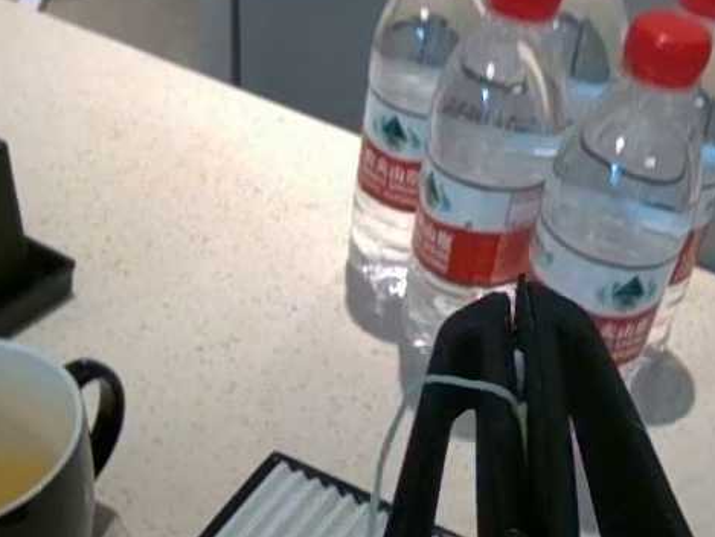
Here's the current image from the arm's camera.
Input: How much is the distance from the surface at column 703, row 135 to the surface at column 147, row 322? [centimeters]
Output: Approx. 29.5 cm.
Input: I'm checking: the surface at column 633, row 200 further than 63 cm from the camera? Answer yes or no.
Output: No.
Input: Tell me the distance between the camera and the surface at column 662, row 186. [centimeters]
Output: Approx. 38.3 cm.
